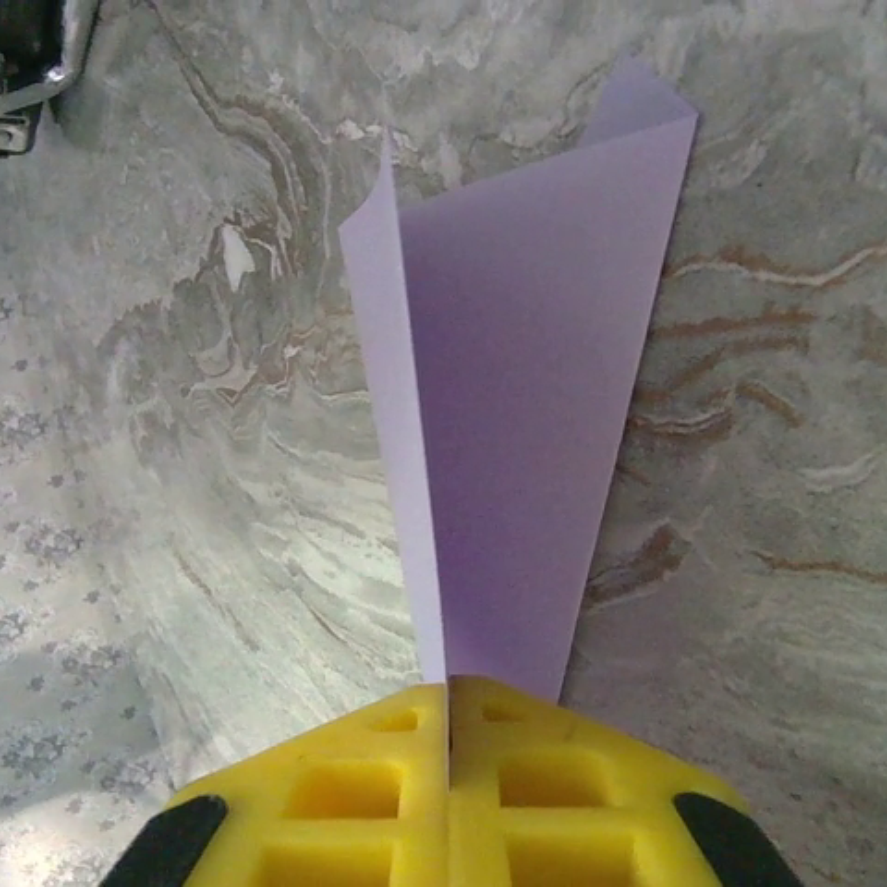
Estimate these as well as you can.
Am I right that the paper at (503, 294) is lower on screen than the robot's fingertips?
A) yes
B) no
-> B
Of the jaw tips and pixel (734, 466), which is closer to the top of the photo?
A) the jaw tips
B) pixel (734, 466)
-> B
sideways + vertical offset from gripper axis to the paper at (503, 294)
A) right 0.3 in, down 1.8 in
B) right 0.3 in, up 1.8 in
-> B
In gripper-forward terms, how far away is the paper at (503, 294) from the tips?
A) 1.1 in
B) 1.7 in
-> B
